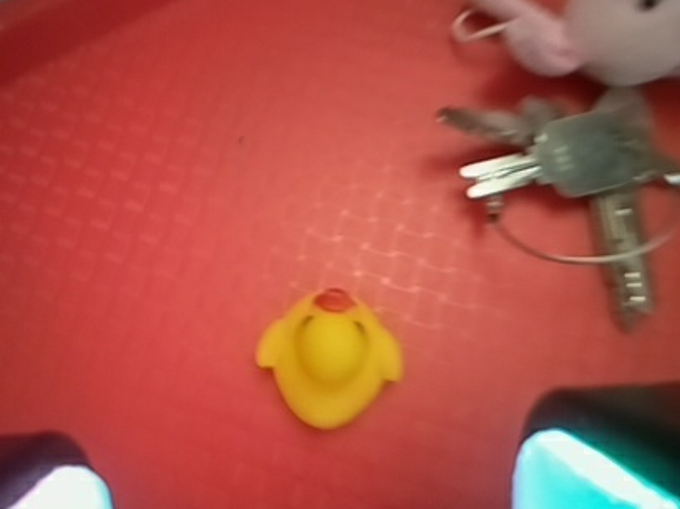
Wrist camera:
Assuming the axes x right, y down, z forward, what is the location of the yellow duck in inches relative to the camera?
(0.1, 1.0, 5.2)
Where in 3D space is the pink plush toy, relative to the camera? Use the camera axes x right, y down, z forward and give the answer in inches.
(3.7, -2.5, 5.5)
